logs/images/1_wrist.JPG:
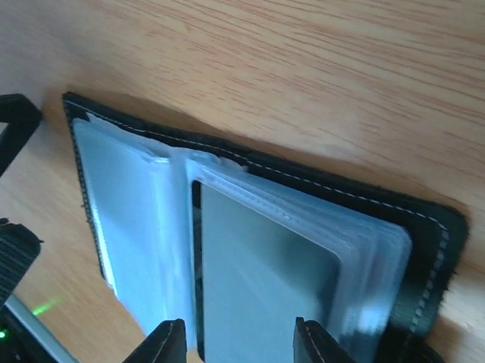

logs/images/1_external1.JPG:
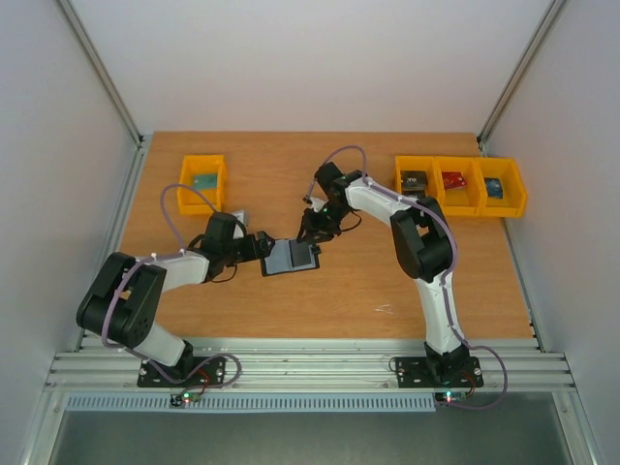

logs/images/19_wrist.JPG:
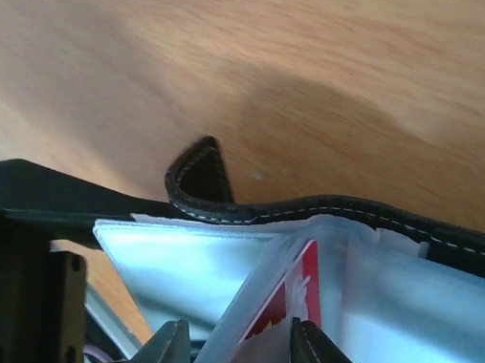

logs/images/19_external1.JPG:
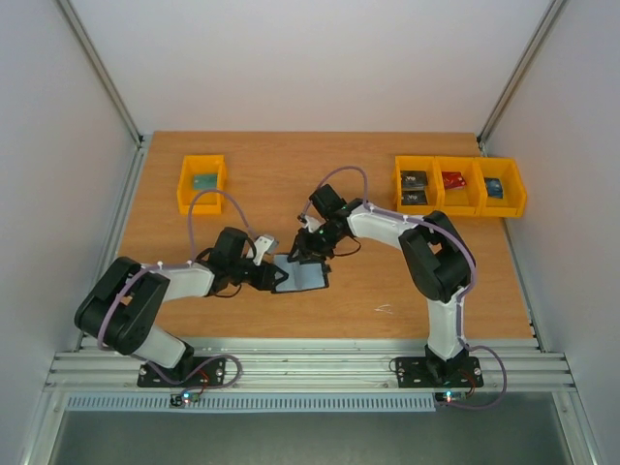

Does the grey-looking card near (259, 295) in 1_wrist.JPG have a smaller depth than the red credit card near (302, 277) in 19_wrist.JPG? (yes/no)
No
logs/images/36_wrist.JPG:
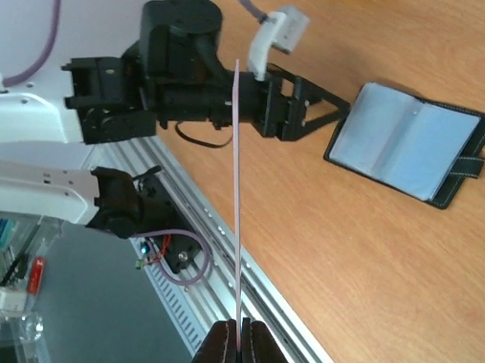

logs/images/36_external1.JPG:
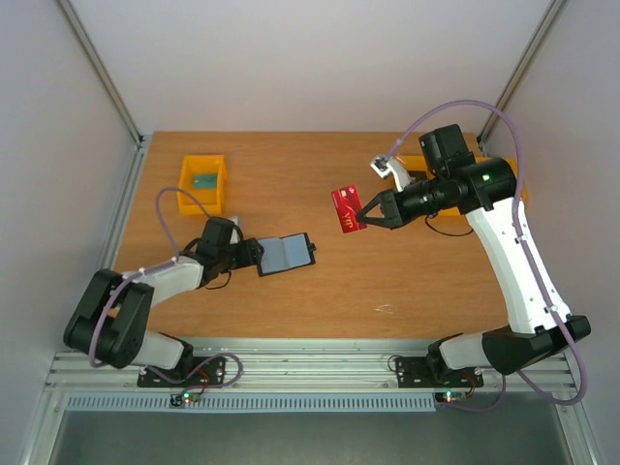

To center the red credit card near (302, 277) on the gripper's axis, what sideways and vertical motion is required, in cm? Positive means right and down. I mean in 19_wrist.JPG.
(+1.5, -1.6)
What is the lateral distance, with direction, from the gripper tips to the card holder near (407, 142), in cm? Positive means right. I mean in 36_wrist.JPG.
+18.0
